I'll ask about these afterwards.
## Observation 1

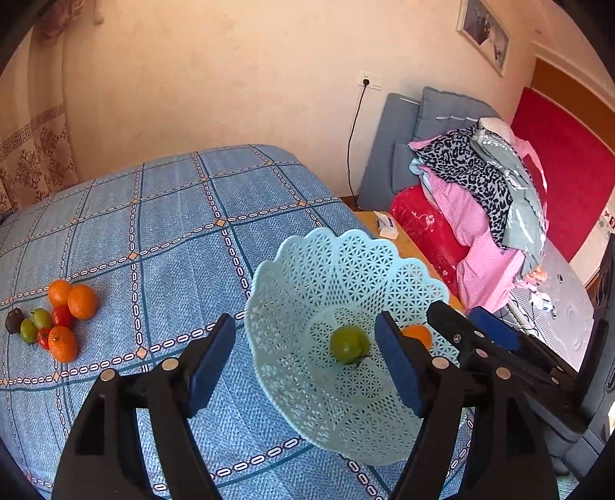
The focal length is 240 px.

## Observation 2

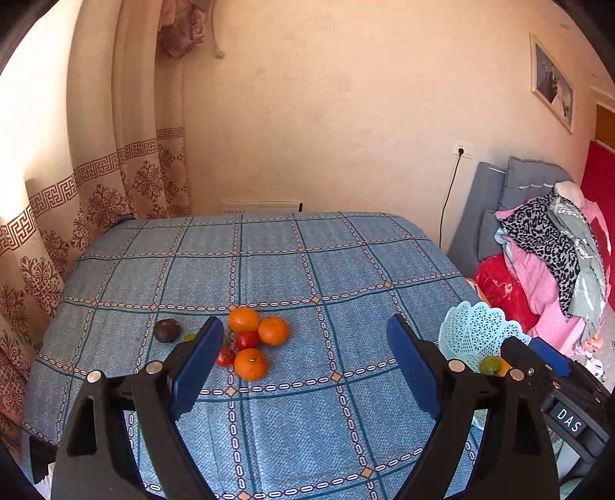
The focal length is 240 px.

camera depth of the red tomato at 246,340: 269 mm
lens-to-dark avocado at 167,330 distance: 251 mm
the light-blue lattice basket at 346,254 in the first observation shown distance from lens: 248 mm
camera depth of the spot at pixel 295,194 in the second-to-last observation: 369 mm
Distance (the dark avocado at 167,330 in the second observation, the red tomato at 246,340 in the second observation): 106 mm
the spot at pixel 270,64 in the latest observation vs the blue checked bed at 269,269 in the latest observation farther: The spot at pixel 270,64 in the latest observation
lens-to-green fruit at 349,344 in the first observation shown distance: 184 mm
